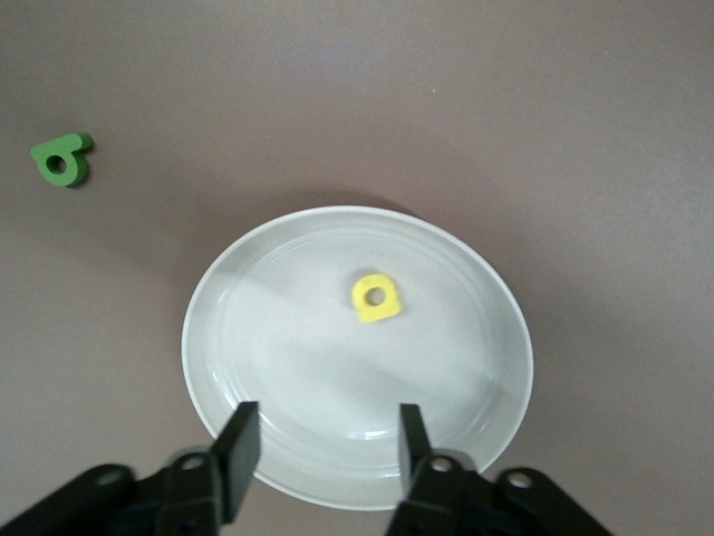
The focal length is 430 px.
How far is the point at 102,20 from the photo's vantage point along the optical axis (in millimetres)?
217

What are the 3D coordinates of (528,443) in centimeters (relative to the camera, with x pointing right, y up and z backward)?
(10.9, -11.3, -27.9)

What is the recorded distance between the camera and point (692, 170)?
0.216 metres

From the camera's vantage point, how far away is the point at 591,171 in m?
0.220

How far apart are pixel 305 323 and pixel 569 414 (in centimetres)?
17.5

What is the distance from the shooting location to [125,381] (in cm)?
29.2

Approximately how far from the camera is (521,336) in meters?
0.229

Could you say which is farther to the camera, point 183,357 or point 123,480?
point 183,357

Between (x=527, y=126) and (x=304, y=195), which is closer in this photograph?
(x=527, y=126)

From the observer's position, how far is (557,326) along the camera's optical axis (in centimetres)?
25.0

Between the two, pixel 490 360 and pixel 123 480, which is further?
pixel 490 360

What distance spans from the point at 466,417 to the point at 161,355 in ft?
0.657

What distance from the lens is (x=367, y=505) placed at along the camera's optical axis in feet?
0.914

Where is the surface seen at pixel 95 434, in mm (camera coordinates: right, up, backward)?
(-192, -120, -311)

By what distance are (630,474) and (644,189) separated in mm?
187

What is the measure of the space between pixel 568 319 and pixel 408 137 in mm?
138

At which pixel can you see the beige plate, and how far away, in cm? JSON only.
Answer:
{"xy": [279, 369], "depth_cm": 27.1}

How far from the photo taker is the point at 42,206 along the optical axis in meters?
0.254
